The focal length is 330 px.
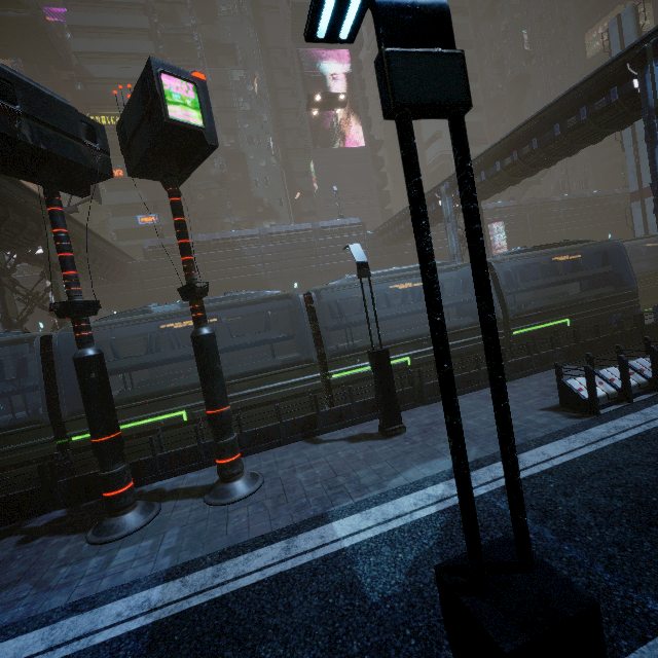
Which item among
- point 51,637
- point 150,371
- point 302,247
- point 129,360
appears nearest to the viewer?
point 51,637

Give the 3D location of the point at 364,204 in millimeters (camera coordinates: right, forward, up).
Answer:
(5401, 50094, 19020)

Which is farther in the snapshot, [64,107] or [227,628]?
[64,107]

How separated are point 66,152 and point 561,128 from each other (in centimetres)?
2118

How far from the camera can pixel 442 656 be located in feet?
11.6

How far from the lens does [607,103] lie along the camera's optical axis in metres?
14.9

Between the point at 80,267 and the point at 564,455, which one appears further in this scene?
the point at 80,267

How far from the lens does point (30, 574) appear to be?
6199 millimetres

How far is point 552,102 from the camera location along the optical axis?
16.4m

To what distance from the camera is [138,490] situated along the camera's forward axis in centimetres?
891

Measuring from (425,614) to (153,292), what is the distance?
34476 mm

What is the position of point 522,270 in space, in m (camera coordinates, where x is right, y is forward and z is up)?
(9.89, 16.78, 2.96)

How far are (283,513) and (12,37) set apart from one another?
5509cm

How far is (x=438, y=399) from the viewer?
457 inches

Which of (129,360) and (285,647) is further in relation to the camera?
(129,360)

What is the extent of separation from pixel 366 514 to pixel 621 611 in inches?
141

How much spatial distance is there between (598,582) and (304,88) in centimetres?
7682

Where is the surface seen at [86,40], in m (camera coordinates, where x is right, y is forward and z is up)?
(-28.68, 38.97, 34.16)

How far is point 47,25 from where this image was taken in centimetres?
3428

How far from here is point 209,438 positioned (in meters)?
11.1

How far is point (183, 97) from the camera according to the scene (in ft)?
22.1

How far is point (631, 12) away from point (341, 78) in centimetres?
4237

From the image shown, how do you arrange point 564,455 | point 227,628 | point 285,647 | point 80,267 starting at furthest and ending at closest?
point 80,267 → point 564,455 → point 227,628 → point 285,647
